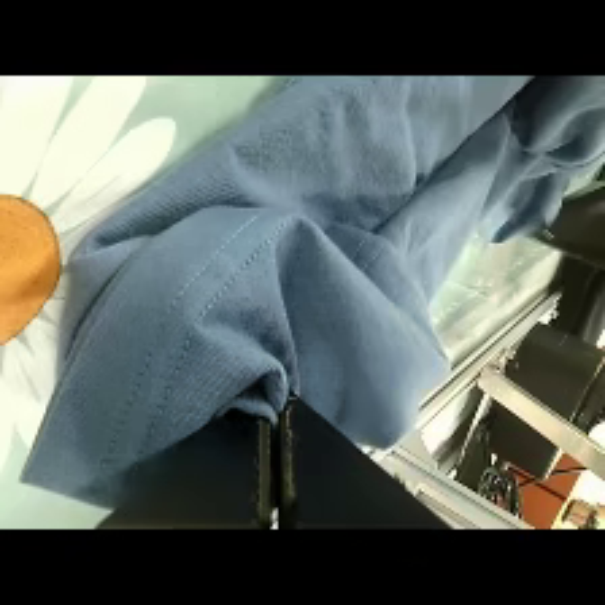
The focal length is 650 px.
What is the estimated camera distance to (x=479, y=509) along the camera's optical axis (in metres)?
0.39

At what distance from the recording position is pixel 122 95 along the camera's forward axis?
156 mm

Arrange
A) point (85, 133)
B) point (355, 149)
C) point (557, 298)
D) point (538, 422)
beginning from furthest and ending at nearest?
point (557, 298)
point (538, 422)
point (355, 149)
point (85, 133)

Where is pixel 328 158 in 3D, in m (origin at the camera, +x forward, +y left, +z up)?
(0.205, -0.015, 0.049)

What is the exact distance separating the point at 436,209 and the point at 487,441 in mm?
453

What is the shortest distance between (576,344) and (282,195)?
505 millimetres

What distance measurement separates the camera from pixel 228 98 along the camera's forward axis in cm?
18.6

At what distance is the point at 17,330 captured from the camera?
0.16 meters

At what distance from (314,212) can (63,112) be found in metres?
0.09

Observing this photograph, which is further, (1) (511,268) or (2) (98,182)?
(1) (511,268)

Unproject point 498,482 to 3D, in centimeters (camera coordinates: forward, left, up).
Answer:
(65.0, -21.7, -16.9)

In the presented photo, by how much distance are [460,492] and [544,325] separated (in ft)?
1.00

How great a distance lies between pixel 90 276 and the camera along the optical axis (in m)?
0.15

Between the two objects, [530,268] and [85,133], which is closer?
[85,133]

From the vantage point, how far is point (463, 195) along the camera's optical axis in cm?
26.4

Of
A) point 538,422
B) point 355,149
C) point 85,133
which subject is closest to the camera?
point 85,133

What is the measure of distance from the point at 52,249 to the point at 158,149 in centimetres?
3.9

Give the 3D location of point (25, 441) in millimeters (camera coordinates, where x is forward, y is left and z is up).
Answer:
(178, 70, -35)

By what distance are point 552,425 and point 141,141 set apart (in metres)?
0.46

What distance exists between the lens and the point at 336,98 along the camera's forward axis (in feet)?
0.64

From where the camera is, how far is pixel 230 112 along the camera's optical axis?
0.19m

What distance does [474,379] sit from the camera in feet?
1.81

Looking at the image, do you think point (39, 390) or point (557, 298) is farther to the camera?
point (557, 298)
